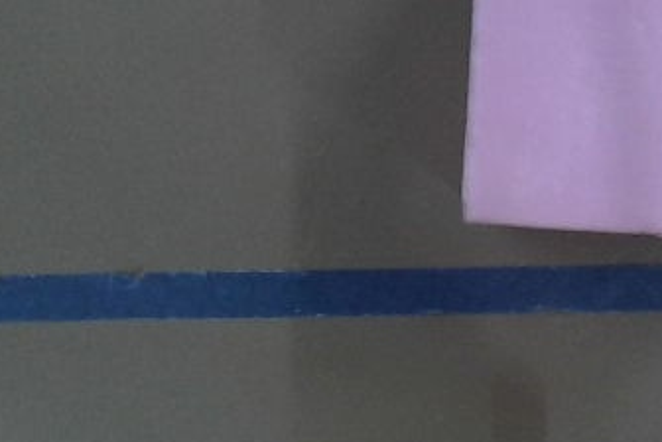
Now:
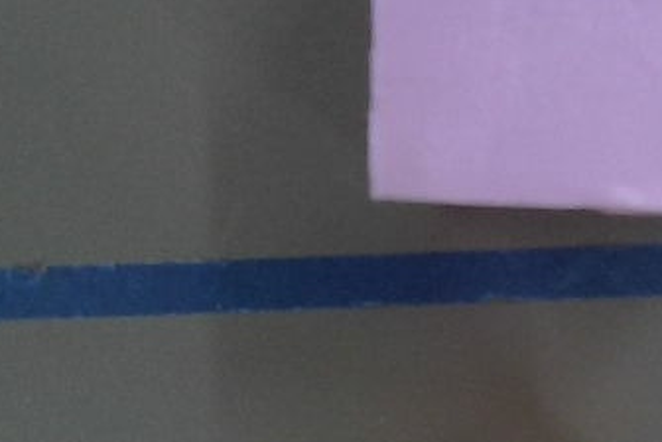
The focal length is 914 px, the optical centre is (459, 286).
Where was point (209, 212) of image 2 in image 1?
[292, 227]
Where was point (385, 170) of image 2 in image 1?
[478, 198]
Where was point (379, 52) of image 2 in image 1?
[477, 99]
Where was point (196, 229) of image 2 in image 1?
[279, 242]
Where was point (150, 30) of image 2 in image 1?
[246, 65]
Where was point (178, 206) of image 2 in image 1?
[264, 221]
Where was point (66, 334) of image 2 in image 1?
[159, 333]
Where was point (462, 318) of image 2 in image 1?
[514, 327]
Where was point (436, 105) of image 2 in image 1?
[523, 144]
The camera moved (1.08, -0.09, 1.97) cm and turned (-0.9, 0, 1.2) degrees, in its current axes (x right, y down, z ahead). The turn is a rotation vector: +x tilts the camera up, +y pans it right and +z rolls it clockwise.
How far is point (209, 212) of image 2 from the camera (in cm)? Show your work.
In image 1: (292, 227)
Lens distortion: small
With the camera's turn undone = (292, 227) rotated by (0.9, 0, -1.2) degrees = (290, 216)
Disparity in x = 290 − 209 = 81 px
Pixels from centre = 290 − 459 = -169 px
Depth = (focal length × move right − pixels from centre × move ahead) / disparity = (914 × 1.08 − (-169) × 1.97) / 81 = (987.12 − (-332.93)) / 81 = 1320.05 / 81 = 16.3 cm
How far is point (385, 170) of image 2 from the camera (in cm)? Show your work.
In image 1: (478, 198)
Lens distortion: small
With the camera's turn undone = (478, 198) rotated by (0.9, 0, -1.2) degrees = (476, 183)
Disparity in x = 476 − 385 = 91 px
Pixels from centre = 476 − 459 = 17 px
Depth = (focal length × move right − pixels from centre × move ahead) / disparity = (914 × 1.08 − 17 × 1.97) / 91 = (987.12 − 33.49) / 91 = 953.63 / 91 = 10.5 cm
